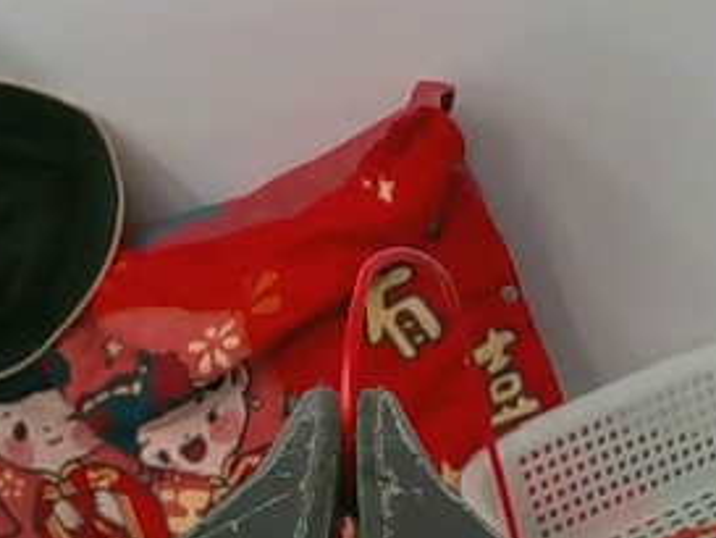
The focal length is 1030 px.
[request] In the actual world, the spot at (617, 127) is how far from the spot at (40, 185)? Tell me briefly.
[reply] My estimate is 0.48 metres.
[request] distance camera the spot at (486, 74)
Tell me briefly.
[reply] Depth: 0.74 metres.
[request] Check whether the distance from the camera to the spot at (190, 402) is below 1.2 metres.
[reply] Yes
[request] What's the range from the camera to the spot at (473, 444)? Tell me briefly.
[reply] 0.74 metres or so.
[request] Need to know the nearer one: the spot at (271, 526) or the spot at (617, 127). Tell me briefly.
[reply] That would be the spot at (271, 526).
